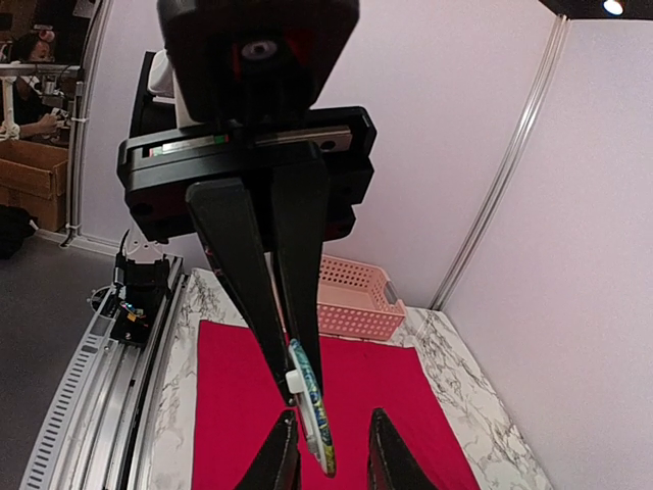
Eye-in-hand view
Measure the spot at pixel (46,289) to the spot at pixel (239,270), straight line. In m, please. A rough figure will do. Around 0.69 metres.
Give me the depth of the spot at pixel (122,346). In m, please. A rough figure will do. Approximately 0.51 metres.
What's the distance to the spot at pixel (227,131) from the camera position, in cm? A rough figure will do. It's 12 centimetres away.
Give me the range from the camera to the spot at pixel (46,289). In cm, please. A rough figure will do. Approximately 53 centimetres.
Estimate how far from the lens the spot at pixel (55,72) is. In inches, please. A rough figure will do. Its depth is about 25 inches.
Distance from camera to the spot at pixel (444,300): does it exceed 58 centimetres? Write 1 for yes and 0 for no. 1
